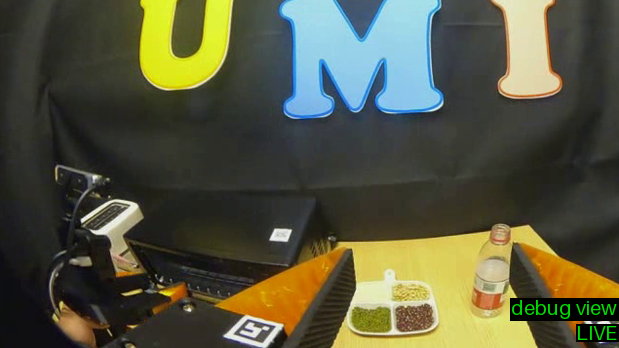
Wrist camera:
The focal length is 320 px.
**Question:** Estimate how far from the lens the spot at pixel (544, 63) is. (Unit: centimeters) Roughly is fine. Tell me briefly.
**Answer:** 51 centimetres.

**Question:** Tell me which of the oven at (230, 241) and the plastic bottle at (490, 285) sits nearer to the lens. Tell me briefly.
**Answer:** Should be the plastic bottle.

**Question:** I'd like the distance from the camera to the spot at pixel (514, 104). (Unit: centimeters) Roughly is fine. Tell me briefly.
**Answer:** Maybe 56 centimetres.

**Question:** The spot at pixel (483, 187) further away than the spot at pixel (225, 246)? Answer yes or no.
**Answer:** Yes

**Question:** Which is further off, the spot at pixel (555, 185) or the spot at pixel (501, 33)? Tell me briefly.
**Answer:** That would be the spot at pixel (555, 185).

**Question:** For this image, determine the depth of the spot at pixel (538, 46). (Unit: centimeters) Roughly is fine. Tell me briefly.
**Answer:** About 50 centimetres from the camera.

